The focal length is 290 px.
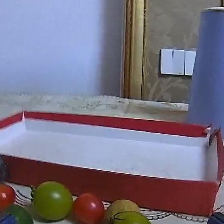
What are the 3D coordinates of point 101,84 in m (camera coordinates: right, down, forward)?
(-0.040, -0.108, 1.140)

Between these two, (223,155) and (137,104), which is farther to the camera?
(137,104)

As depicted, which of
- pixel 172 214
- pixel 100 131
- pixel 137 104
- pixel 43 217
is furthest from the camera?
pixel 137 104

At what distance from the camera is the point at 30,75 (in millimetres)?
1122

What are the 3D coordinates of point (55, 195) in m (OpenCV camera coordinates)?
(-0.047, 0.069, 0.236)

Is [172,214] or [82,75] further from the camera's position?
[82,75]

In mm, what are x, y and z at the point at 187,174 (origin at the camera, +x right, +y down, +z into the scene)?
(91, 73, 340)

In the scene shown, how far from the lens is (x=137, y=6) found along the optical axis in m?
0.985

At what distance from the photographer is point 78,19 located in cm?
109.0

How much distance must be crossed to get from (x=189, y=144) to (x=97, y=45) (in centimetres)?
76.8

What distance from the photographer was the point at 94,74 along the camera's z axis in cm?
113.3

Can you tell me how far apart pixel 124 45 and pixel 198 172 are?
744 mm

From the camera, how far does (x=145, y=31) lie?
101.6 centimetres

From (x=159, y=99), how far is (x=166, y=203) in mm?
829

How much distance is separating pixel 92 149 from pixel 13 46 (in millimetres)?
835

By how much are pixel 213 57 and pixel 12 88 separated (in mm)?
853

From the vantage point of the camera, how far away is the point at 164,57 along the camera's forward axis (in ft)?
3.373

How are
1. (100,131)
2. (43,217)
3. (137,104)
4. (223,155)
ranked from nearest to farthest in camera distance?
(43,217)
(223,155)
(100,131)
(137,104)

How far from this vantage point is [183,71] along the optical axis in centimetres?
104.0

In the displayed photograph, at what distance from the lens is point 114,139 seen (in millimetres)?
453

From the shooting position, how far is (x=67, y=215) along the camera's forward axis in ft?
0.790

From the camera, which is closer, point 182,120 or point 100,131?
point 100,131

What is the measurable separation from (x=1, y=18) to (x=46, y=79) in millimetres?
309
